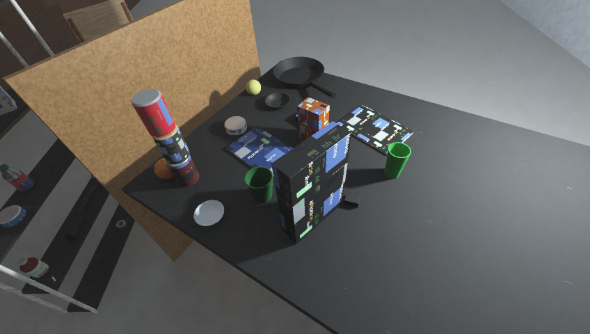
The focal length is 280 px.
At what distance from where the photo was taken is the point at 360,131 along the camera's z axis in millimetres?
1050

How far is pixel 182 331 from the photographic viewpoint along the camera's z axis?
4.468ft

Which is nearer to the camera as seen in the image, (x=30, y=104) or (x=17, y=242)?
(x=30, y=104)

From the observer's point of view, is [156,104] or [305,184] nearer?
[305,184]

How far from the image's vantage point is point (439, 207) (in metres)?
0.831

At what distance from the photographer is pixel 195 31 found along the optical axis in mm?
1143

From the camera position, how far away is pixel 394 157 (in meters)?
0.830

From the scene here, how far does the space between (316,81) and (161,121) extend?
0.748 meters

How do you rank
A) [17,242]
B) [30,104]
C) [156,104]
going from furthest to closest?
[17,242]
[30,104]
[156,104]

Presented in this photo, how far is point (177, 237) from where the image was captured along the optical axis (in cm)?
154.2

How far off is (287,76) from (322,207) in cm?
80.7

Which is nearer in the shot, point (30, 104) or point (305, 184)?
point (305, 184)

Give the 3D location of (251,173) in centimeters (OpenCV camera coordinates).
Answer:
(-13.2, 2.0, 85.0)

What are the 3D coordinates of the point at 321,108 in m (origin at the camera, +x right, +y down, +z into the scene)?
(0.086, -0.192, 0.920)

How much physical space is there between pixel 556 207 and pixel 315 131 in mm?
748

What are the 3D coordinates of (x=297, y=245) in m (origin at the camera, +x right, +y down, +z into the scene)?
(0.007, 0.219, 0.773)

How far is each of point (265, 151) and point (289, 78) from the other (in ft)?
1.605

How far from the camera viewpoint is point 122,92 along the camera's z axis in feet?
3.229

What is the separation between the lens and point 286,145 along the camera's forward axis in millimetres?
1021

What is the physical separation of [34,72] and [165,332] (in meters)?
1.227

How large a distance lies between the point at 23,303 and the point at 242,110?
5.212 ft

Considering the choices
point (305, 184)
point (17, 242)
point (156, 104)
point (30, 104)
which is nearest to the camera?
point (305, 184)

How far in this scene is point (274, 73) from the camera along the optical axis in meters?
1.298
